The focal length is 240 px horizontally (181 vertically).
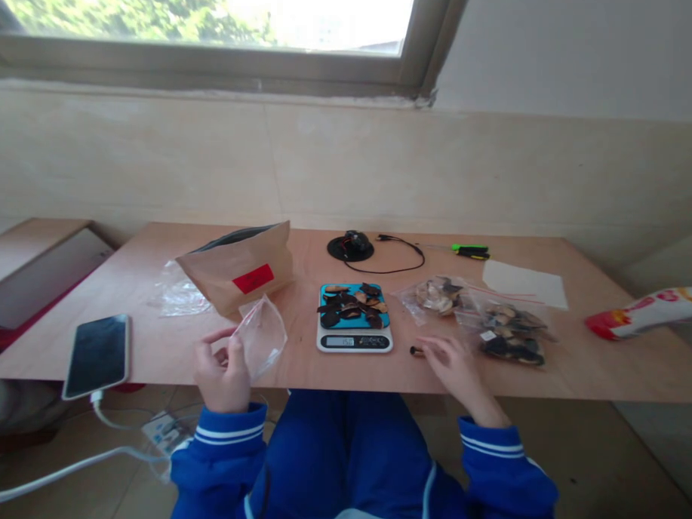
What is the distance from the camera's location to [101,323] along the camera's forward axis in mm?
409

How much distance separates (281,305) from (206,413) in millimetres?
267

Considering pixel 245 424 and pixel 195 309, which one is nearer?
pixel 245 424

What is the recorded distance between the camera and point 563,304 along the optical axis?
1.774ft

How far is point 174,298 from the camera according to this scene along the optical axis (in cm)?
47.1

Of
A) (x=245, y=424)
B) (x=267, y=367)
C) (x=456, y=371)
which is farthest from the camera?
(x=456, y=371)

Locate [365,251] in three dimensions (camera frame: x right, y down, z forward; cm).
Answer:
(4.8, -2.7, 62.7)

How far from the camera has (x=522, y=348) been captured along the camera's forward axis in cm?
42.3

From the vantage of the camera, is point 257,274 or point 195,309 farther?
point 195,309

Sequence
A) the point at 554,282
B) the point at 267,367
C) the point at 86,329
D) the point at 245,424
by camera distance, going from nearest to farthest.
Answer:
1. the point at 245,424
2. the point at 267,367
3. the point at 86,329
4. the point at 554,282

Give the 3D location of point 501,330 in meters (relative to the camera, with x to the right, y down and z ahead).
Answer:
(0.281, 0.171, 0.450)

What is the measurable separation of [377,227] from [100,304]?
2.201 ft

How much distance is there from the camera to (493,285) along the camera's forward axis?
0.575 metres

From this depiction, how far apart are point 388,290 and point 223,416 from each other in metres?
0.393

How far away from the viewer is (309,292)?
20.46 inches

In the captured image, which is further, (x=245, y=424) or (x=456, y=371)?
(x=456, y=371)

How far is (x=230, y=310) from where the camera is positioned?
0.453 m

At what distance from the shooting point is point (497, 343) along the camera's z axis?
42.5 cm

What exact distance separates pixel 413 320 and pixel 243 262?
0.348 metres

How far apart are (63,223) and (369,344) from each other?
0.907m

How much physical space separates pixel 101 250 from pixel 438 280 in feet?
3.195

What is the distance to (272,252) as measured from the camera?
39.2 cm

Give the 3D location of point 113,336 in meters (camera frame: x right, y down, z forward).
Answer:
(-0.406, 0.179, 0.394)
